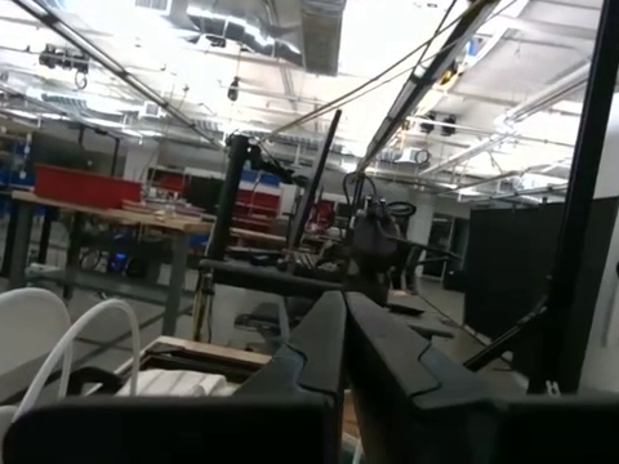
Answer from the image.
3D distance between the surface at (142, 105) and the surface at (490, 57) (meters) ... 3.88
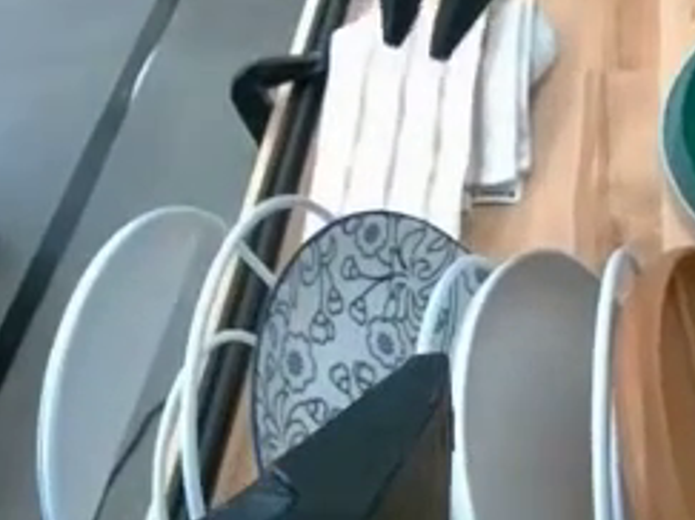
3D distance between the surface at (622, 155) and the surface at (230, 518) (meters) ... 0.59
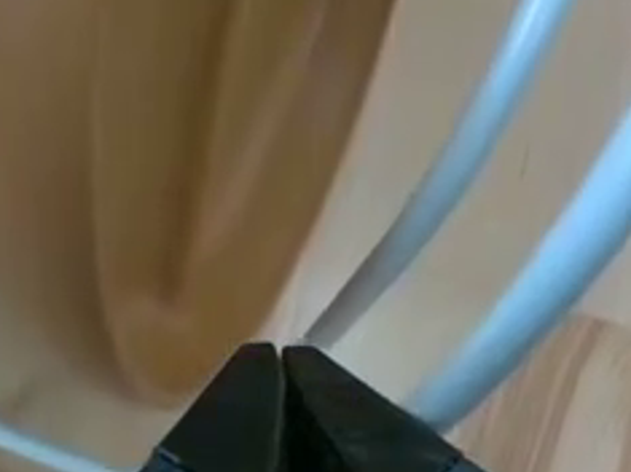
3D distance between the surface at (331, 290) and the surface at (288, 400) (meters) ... 0.14
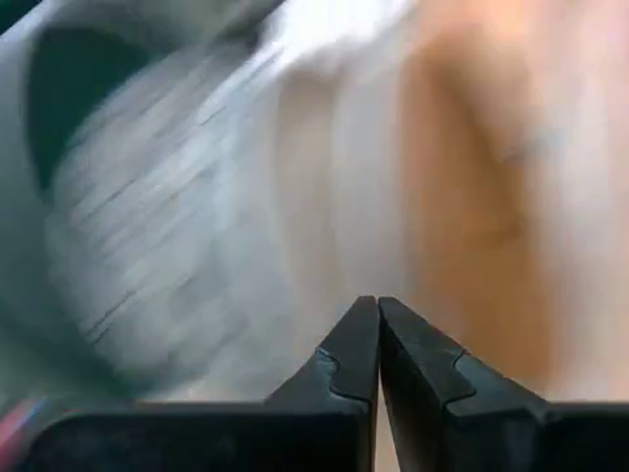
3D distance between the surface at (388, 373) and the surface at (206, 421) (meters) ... 0.06
